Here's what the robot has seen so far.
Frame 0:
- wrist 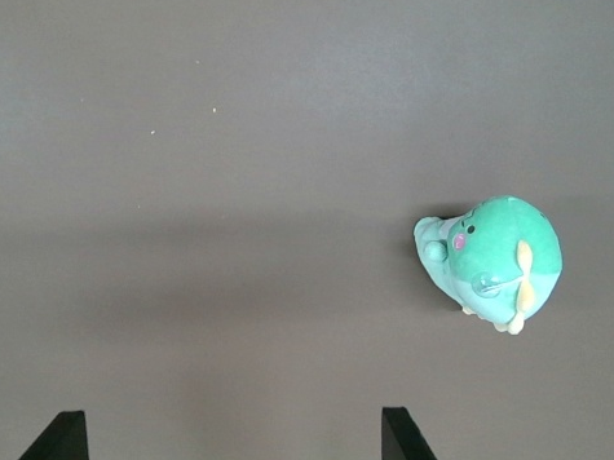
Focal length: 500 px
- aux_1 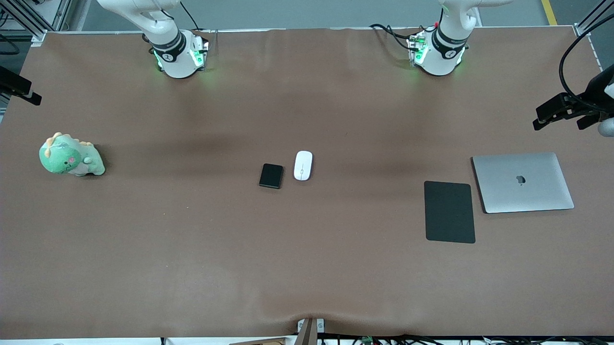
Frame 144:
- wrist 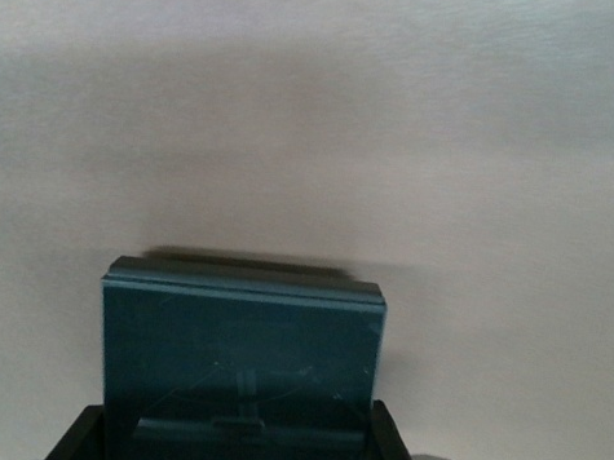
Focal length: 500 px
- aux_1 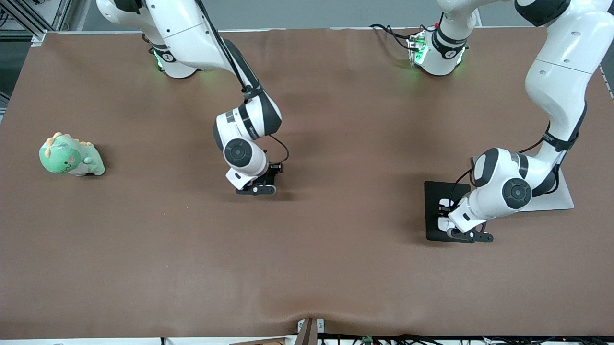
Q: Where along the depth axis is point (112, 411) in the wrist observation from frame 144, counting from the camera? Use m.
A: 0.125 m.
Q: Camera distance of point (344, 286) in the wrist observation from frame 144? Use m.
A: 0.126 m.
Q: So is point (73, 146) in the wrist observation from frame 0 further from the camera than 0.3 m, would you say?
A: Yes.
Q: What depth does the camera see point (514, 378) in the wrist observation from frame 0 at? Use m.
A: 0.681 m.
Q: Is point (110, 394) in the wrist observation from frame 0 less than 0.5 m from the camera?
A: No.
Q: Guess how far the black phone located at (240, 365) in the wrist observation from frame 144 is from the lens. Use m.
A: 0.122 m.
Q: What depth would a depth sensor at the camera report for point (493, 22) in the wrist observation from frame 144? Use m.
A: 0.123 m.
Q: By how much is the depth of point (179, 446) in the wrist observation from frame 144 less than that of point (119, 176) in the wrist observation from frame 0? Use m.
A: 0.501 m.
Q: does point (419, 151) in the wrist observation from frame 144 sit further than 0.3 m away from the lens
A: No.
